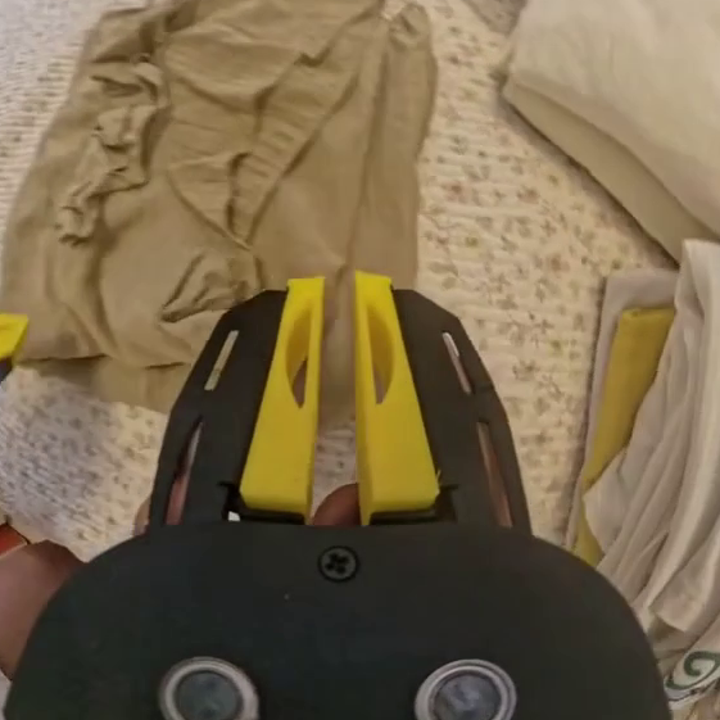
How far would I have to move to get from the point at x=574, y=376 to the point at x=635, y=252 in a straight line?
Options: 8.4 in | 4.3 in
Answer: 4.3 in
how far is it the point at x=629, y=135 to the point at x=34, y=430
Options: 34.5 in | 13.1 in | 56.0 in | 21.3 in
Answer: 21.3 in
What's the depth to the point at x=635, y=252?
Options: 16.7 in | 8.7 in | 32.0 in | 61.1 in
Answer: 8.7 in
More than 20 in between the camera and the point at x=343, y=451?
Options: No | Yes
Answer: No
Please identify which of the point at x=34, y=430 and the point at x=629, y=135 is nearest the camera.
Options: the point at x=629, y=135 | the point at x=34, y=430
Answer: the point at x=629, y=135
